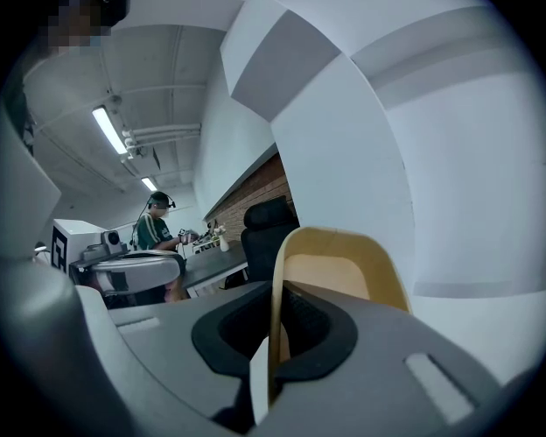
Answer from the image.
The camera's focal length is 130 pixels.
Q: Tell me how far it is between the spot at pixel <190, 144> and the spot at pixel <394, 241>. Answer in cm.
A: 392.1 centimetres
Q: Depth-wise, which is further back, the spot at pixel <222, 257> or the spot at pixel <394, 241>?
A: the spot at pixel <222, 257>
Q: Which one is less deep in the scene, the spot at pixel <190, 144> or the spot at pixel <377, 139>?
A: the spot at pixel <377, 139>
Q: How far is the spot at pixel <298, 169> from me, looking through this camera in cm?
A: 48.5 centimetres
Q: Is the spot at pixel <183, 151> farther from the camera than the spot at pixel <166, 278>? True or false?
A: true
